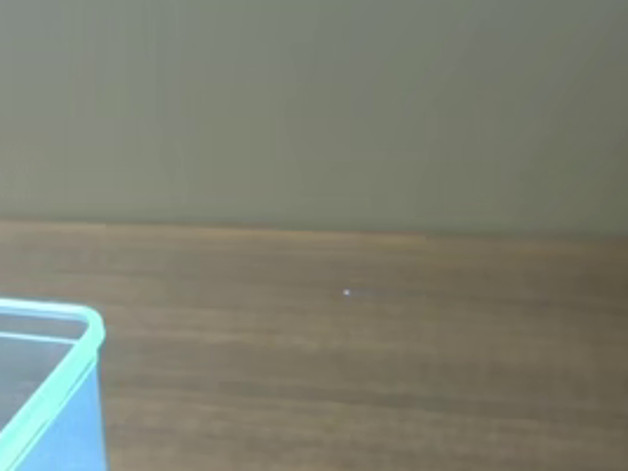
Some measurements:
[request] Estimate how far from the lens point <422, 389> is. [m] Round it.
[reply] 0.44 m.
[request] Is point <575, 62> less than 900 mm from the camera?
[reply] Yes.
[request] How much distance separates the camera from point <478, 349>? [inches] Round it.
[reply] 19 in.
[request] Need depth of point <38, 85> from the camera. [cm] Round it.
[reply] 63 cm.
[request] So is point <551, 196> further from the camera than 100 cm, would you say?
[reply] No.
